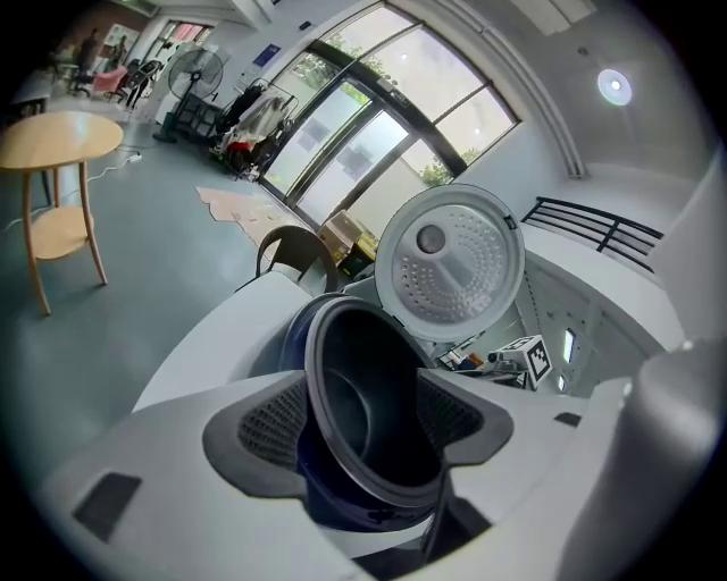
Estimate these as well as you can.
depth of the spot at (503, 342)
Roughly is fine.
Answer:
434 centimetres
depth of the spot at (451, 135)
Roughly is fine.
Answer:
246 centimetres
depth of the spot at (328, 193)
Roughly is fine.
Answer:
302 centimetres
